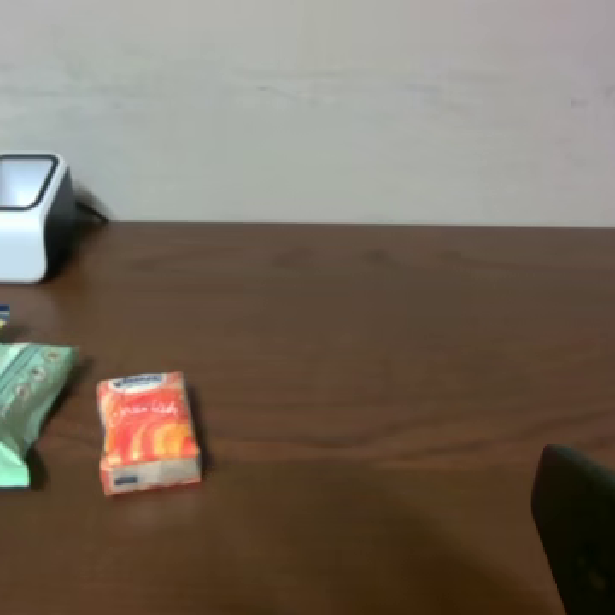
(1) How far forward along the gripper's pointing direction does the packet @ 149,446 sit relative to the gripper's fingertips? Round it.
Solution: About 16 centimetres
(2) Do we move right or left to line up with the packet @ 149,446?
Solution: Left
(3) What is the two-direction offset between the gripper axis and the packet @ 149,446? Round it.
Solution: 5 centimetres left, 12 centimetres down
